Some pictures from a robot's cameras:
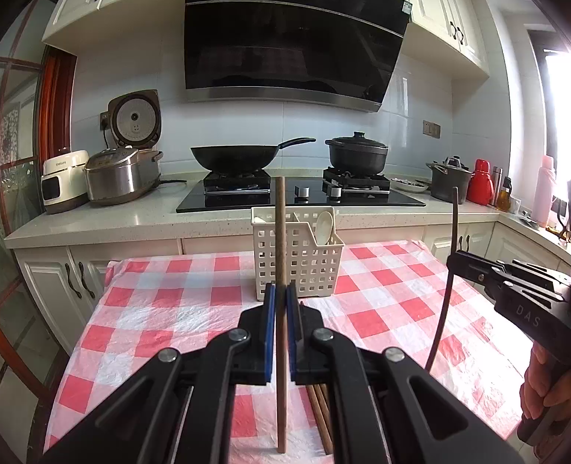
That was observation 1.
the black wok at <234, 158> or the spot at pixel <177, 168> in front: The black wok at <234, 158>.
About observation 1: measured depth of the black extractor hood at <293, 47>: 69 cm.
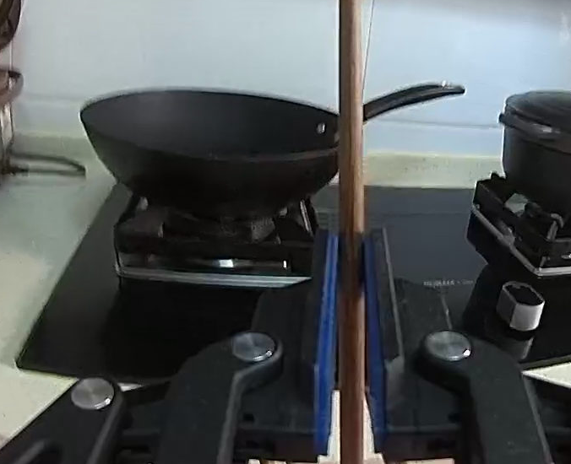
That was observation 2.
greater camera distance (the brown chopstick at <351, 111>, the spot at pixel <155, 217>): The spot at pixel <155, 217>.
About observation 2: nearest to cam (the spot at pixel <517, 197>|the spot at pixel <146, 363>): The spot at pixel <146, 363>.
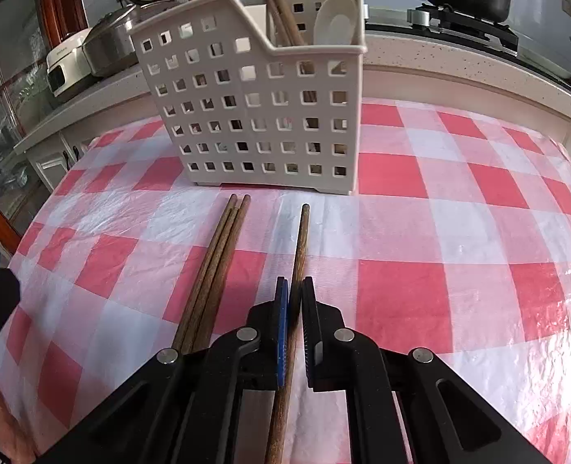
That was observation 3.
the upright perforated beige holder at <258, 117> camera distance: 15 cm.
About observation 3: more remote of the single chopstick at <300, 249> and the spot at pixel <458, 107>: The spot at pixel <458, 107>.
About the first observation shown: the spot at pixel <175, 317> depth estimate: 33 cm.
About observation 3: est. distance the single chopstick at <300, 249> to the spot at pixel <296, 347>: 6 cm.
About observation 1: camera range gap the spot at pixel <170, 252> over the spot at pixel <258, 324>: 43 cm.
